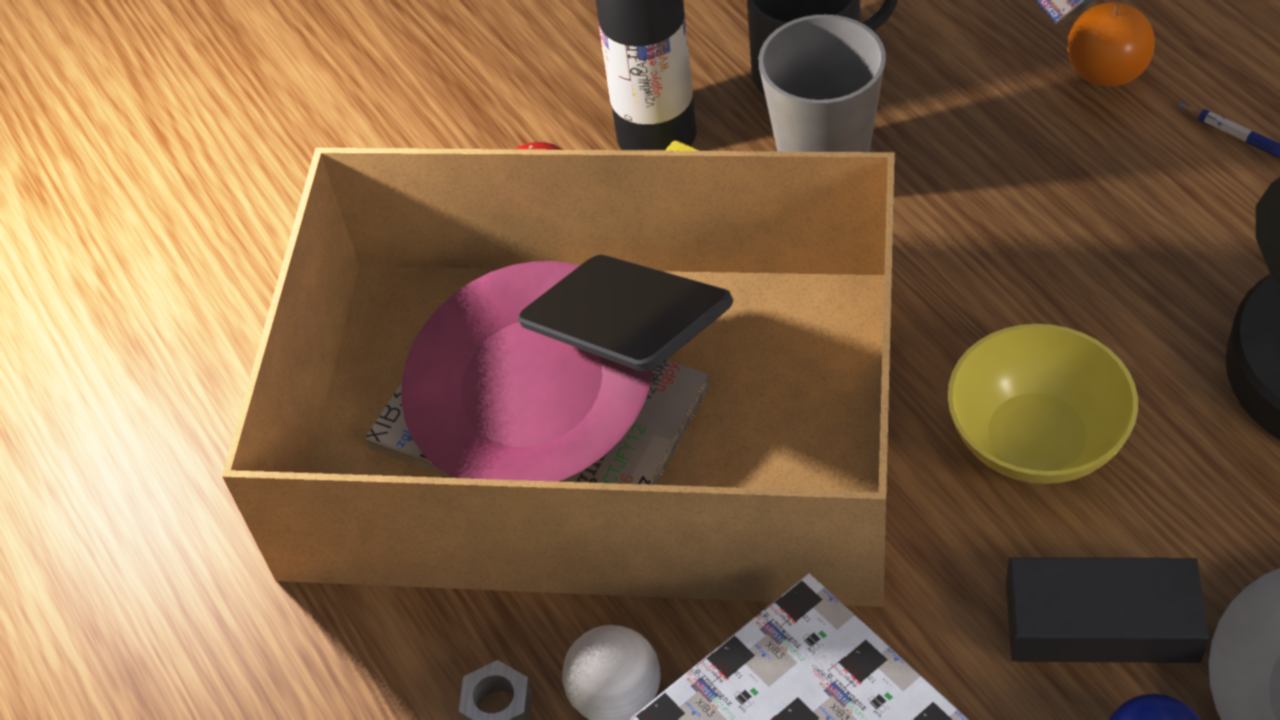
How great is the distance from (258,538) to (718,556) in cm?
28.0

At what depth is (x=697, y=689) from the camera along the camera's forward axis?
99.0cm

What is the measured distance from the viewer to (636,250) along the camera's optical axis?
4.042ft

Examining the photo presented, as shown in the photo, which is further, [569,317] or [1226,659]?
[569,317]

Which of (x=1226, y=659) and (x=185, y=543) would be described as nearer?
(x=1226, y=659)

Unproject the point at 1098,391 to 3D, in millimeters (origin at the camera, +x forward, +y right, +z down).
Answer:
(1134, 290, 20)

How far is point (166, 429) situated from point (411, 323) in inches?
7.07

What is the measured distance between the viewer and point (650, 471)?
113.3 cm

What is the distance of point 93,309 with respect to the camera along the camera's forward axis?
1.281 meters

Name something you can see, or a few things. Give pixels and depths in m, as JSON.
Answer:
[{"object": "phone", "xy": [625, 311], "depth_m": 1.098}, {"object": "nut", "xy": [490, 684], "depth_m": 1.059}]

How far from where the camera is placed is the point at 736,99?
1346 millimetres

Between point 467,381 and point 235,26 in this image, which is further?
point 235,26

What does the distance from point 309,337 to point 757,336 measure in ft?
0.975

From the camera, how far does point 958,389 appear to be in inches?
44.39

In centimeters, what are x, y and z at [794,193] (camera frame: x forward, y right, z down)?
(116.9, 10.1, -10.9)

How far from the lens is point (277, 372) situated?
1111 mm

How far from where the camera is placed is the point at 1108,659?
1.036m

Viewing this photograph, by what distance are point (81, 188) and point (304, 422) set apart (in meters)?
0.327
